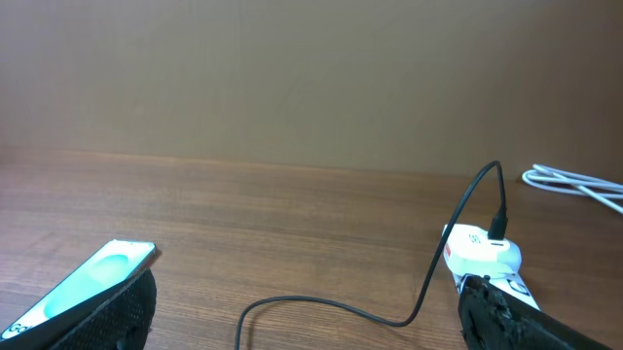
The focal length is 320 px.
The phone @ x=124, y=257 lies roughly 364 millimetres from the fingertips.
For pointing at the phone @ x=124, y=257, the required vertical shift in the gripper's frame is down.
